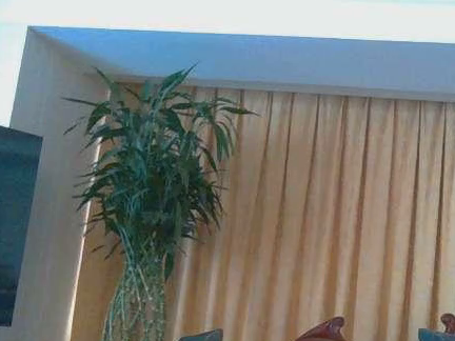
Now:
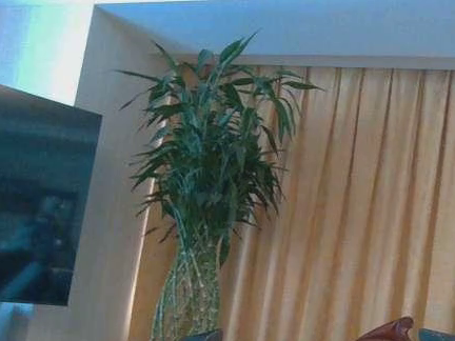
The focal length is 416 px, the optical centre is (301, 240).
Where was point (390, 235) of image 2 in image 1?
[321, 244]
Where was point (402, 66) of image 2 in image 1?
[329, 93]
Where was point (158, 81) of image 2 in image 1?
[98, 105]
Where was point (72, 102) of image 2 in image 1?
[7, 123]
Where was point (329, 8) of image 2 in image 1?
[261, 44]
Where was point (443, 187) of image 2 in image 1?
[366, 201]
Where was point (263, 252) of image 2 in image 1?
[205, 263]
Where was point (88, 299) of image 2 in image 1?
[28, 318]
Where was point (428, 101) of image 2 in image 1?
[350, 124]
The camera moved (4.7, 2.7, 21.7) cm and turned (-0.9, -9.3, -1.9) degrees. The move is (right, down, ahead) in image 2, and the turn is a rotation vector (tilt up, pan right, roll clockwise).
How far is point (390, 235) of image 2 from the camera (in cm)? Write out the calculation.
Match in image 1: (321, 244)
Lens distortion: small
With the camera's turn undone = (321, 244) rotated by (0.9, 9.3, 1.9) degrees = (390, 239)
Parallax in y = 239 - 235 = 4 px, too small to triangulate
Depth by eye: about 245.6 cm
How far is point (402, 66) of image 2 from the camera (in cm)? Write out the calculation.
Match in image 1: (329, 93)
Lens distortion: small
With the camera's turn undone = (329, 93) rotated by (0.9, 9.3, 1.9) degrees = (404, 84)
Parallax in y = 84 - 66 = 18 px
Pixels from centre = 84 - 240 = -156 px
Depth = (focal length * move down - pixels from centre * move ahead) / parallax = (416 * 2.7 - (-156) * 21.7) / 18 = (1123.2 - (-3385.2)) / 18 = 4508.4 / 18 = 250.5 cm
